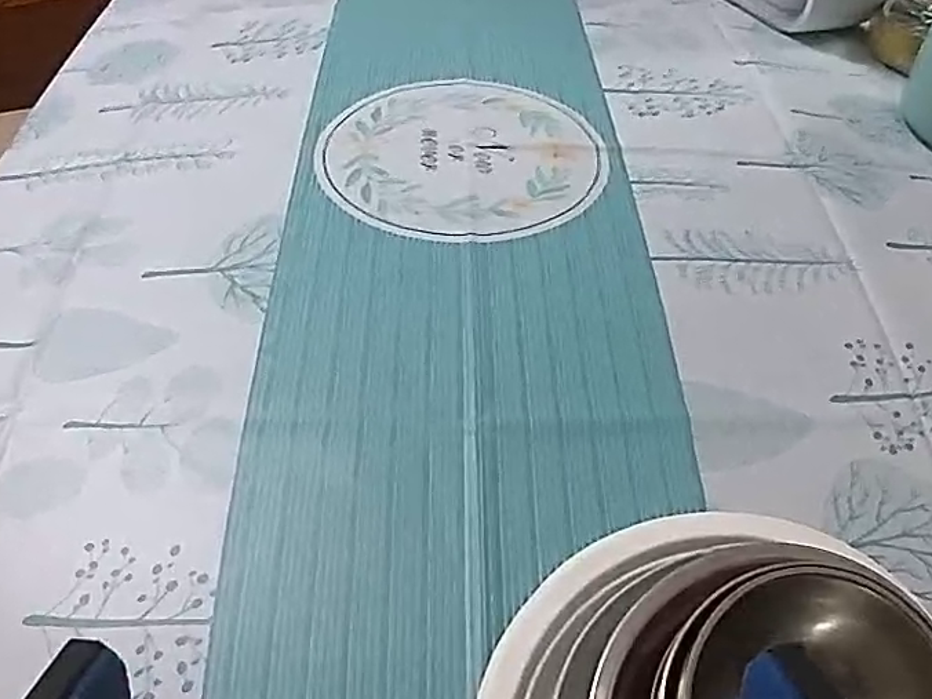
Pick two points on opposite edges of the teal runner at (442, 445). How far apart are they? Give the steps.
True size ≈ 23.5 cm
Opposite edges: (246, 411), (702, 492)
Apparent size = √((702 − 246)² + (492 − 411)²) = 463 px
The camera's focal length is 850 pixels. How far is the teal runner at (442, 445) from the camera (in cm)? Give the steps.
Distance = focal length × true size / apparent size = 850 × 23.5 / 463 = 43.1 cm
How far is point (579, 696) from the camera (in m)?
0.305
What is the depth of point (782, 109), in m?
0.626
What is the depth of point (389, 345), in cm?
46.2
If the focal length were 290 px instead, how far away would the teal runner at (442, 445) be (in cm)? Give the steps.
Distance = focal length × true size / apparent size = 290 × 23.5 / 463 = 14.7 cm
